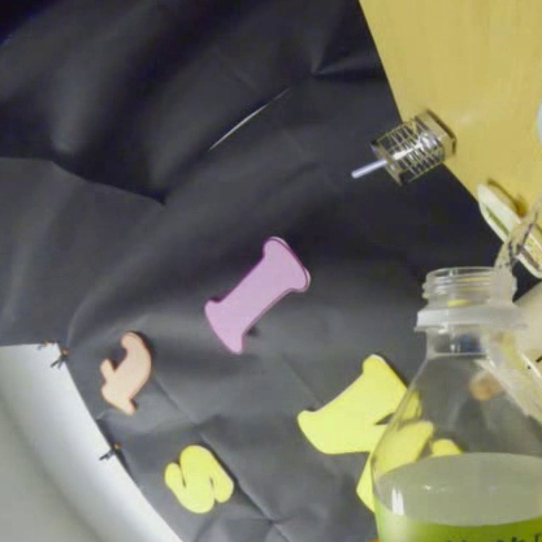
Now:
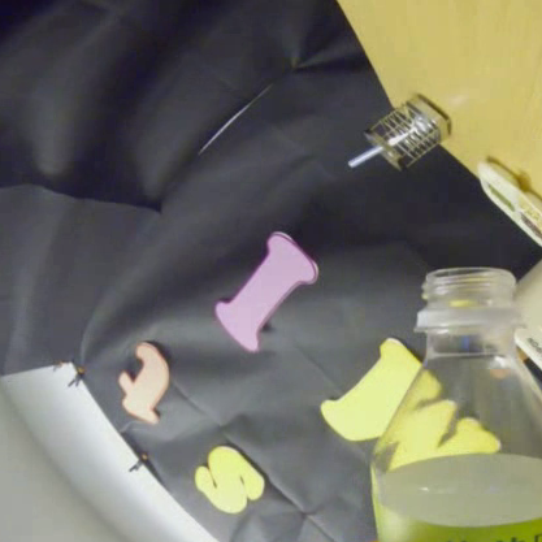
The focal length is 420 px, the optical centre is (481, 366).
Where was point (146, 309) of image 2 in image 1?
[136, 300]
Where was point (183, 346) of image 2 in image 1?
[168, 340]
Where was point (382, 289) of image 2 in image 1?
[372, 303]
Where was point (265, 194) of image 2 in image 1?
[268, 197]
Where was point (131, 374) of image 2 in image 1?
[114, 363]
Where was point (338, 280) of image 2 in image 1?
[329, 290]
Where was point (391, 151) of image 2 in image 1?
[394, 165]
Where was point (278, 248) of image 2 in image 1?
[273, 253]
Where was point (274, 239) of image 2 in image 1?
[271, 244]
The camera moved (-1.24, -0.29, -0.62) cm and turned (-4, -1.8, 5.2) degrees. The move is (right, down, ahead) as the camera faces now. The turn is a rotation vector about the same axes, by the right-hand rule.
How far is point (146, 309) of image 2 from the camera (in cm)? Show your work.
Same point in image 1: (136, 300)
Lens distortion: too large to triangulate
Estimated depth ≈ 85.3 cm
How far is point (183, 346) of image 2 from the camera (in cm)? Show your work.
Same point in image 1: (168, 340)
Lens distortion: too large to triangulate
Estimated depth ≈ 87.8 cm
